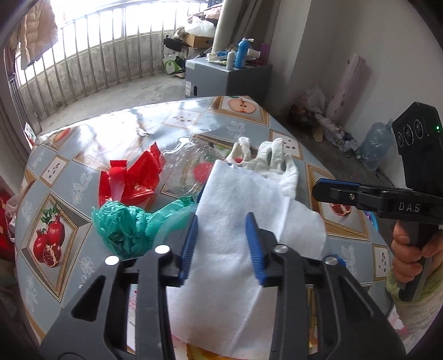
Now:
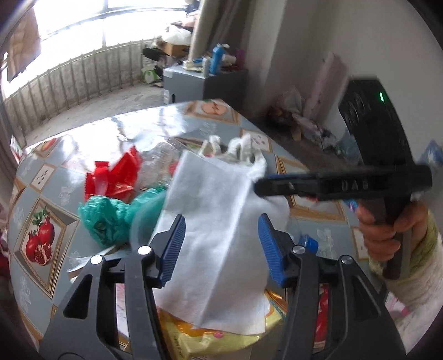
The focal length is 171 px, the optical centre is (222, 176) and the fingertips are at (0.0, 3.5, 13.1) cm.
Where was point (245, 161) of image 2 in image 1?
[276, 168]
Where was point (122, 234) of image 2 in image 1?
[142, 247]
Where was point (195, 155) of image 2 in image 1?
[228, 165]
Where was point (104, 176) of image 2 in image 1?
[121, 177]
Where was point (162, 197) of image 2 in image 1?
[190, 212]
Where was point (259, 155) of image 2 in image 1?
[290, 162]
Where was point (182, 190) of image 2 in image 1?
[213, 205]
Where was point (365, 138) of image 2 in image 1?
[417, 162]
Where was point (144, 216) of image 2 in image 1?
[168, 231]
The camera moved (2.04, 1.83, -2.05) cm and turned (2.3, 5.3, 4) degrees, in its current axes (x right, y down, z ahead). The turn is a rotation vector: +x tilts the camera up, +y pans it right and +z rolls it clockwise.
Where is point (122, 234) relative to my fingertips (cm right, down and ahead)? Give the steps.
In image 1: (142, 247)
Lens distortion: large, but it mostly cancels out here
With the camera's turn undone = (142, 247) rotated by (-2.3, -5.3, -4) degrees = (126, 265)
Parallax in y = 265 - 234 = 31 px
Pixels from centre = 265 - 176 = 89 px
Depth = (focal length × move down - pixels from centre × move ahead) / parallax = (171 × 1.83 - 89 × (-2.05)) / 31 = (312.93 - (-182.45)) / 31 = 495.38 / 31 = 16.0 cm
Right of the camera ≈ -11.2 cm
Down from the camera ≈ 6.5 cm
Offset = (right, down, depth) - fingertips = (-11.2, 6.5, 16.0) - (0.0, 3.5, 13.1) = (-11.2, 3.0, 2.9) cm
Between the fingers? no
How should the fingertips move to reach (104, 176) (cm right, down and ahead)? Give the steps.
In image 1: (121, 177)
Lens distortion: too large to triangulate
Depth by eye ≈ 19.9 cm
Right of the camera ≈ -16.7 cm
Down from the camera ≈ 0.0 cm
Offset = (right, down, depth) - fingertips = (-16.7, 0.0, 19.9) - (0.0, 3.5, 13.1) = (-16.7, -3.5, 6.8) cm
Between the fingers? no
